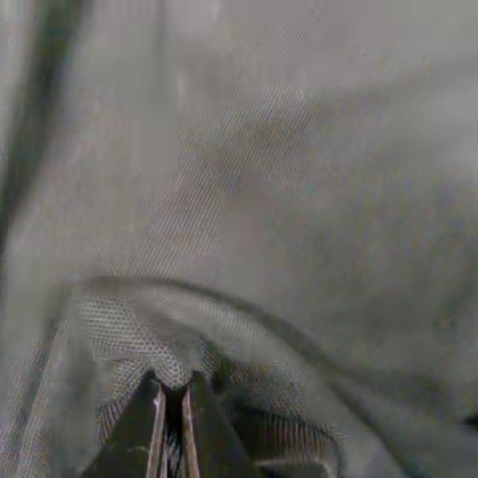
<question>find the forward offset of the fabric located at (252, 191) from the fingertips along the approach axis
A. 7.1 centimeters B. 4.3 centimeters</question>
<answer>B</answer>
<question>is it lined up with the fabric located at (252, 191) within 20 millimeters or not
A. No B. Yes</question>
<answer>A</answer>
